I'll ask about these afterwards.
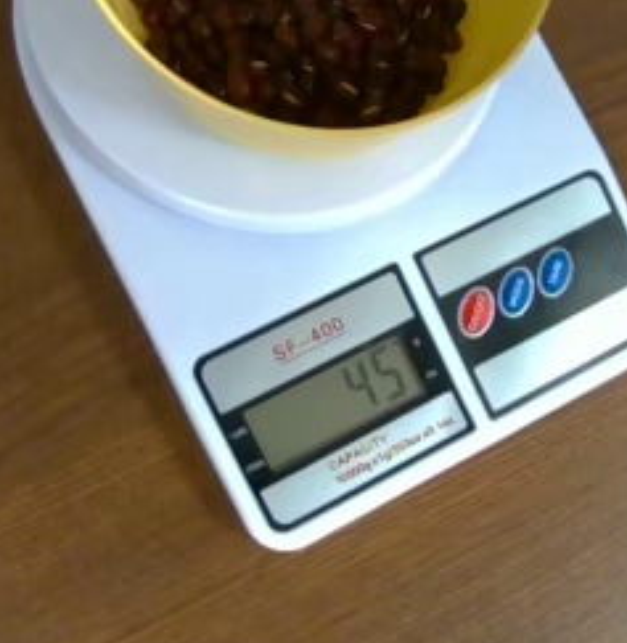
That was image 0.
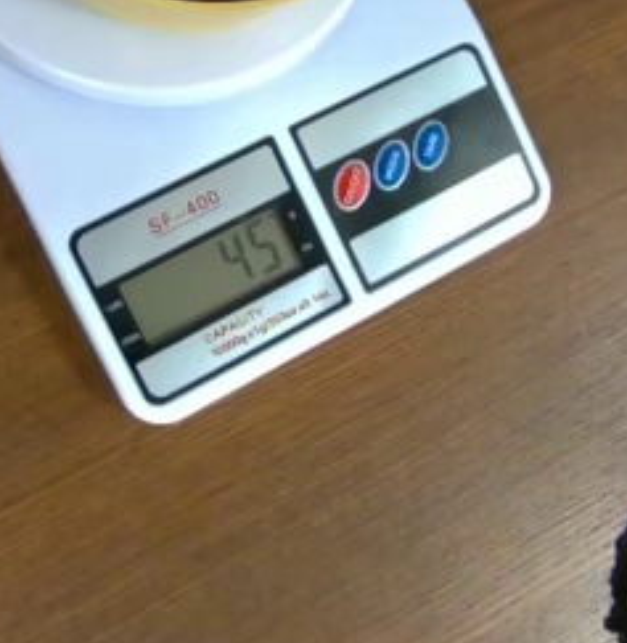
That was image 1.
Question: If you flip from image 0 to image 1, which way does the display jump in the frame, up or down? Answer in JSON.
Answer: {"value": "up"}

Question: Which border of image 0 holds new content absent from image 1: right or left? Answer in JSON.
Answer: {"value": "left"}

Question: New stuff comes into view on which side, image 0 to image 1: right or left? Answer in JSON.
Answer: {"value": "right"}

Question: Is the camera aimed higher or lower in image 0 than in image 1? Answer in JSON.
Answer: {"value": "higher"}

